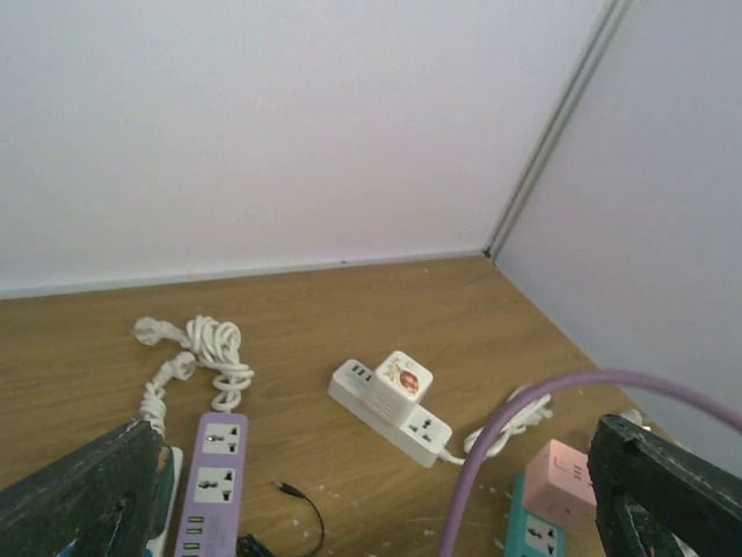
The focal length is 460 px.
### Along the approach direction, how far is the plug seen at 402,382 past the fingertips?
33.7 cm

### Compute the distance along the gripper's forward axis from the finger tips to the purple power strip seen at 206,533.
18.7 cm

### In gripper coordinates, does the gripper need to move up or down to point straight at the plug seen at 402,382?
down

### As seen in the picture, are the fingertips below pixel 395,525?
no

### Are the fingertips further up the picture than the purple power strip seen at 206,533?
yes

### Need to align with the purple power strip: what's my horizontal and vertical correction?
left by 14.1 cm and down by 29.0 cm

